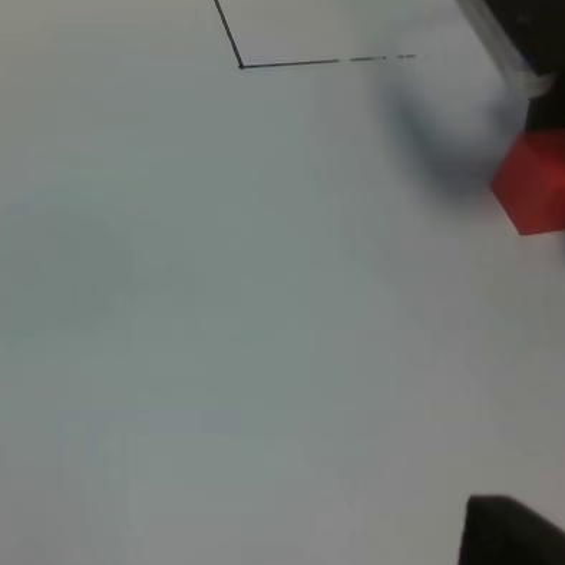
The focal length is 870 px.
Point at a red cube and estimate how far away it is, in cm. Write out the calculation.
Position in the image: (548, 179)
Edges: (549, 131), (549, 233)
Size in pixels = 233 - 131 = 102 px
Physical size ~ 4.4 cm
Depth = focal length * physical size / size in pixels = 870 * 4.4 / 102 = 37.5 cm
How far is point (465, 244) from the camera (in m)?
0.381
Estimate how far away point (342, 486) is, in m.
0.311
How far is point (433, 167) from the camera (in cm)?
40.7
